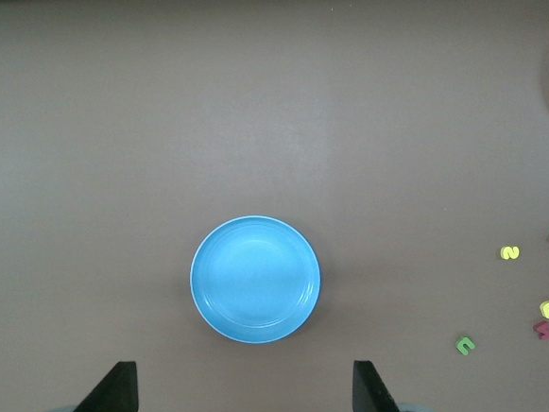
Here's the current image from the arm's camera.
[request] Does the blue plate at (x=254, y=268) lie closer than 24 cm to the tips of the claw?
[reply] No.
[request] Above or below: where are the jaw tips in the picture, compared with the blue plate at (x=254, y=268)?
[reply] Below.
